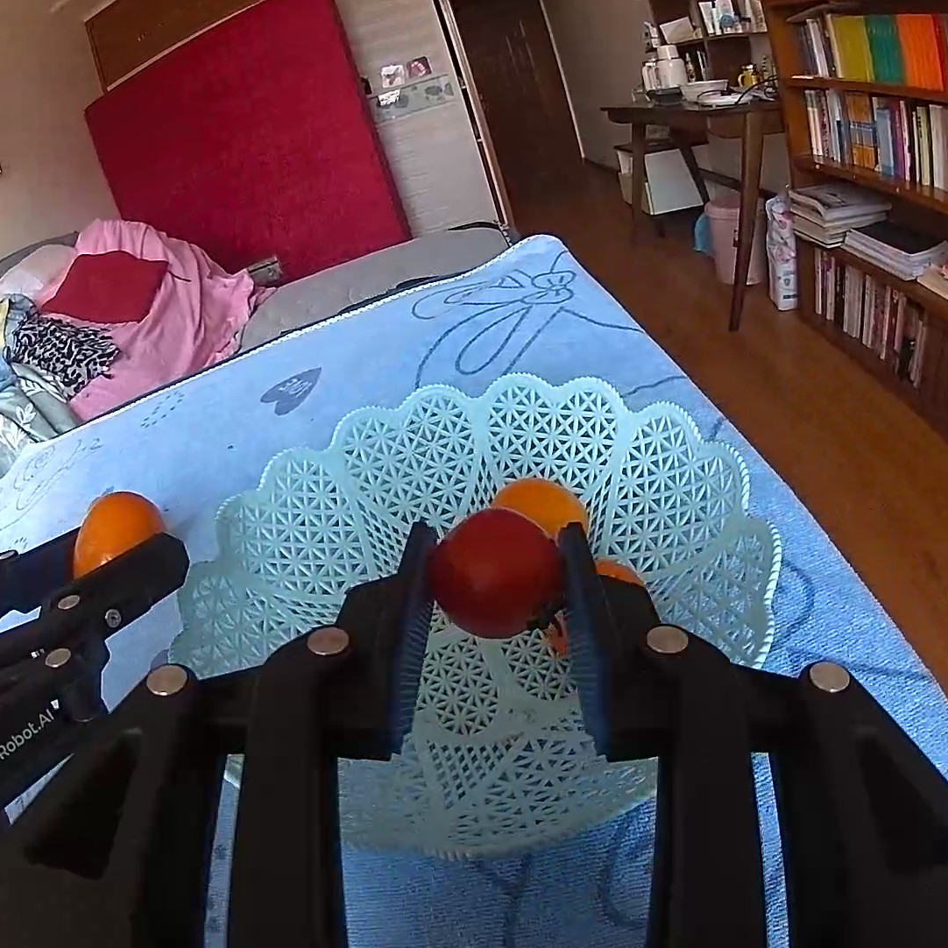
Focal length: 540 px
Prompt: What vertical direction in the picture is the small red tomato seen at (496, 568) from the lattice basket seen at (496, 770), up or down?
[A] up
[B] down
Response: [A]

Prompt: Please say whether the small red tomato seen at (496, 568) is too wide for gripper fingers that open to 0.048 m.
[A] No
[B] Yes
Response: [A]

